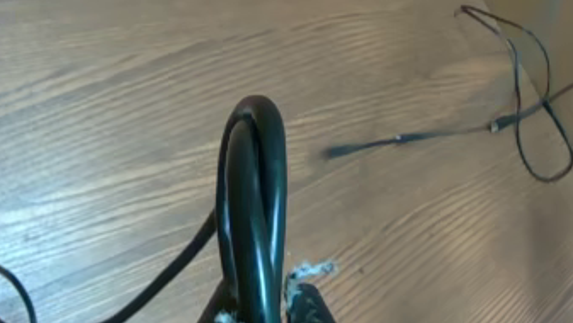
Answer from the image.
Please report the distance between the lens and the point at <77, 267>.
49.1 centimeters or so.
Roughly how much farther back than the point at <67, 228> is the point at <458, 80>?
Just about 37.9 centimeters.
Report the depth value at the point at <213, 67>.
The camera is 63.8 centimeters from the point at <213, 67>.
